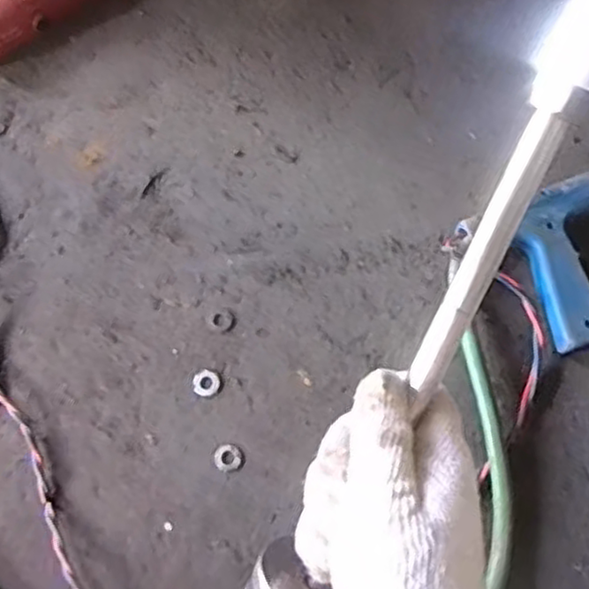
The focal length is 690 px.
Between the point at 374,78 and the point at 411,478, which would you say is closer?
the point at 411,478

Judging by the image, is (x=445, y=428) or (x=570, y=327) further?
(x=570, y=327)

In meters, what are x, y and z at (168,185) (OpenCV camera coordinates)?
(-0.134, -0.115, 0.720)

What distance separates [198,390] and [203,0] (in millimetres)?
449

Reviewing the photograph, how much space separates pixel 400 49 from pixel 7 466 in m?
0.591

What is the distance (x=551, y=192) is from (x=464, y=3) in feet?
0.893

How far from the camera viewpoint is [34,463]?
641 mm

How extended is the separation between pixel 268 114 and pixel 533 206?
293mm

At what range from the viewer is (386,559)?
0.982 feet

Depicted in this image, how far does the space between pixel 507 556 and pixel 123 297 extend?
1.355 feet

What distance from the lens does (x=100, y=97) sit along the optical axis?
29.28 inches

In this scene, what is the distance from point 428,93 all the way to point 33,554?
0.598 meters

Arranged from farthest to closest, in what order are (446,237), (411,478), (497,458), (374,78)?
(374,78)
(446,237)
(497,458)
(411,478)

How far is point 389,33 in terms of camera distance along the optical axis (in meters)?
0.769

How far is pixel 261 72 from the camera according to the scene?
75.4 cm

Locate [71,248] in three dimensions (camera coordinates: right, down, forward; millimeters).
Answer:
(-229, -48, 705)

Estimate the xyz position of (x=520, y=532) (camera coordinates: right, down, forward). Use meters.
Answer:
(0.195, 0.203, 0.629)

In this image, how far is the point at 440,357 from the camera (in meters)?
0.326

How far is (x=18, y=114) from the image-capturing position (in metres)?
0.743

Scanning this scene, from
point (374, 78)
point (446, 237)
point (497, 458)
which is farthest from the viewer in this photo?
point (374, 78)

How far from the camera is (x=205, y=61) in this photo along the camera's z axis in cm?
75.5

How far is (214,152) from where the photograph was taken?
0.731m
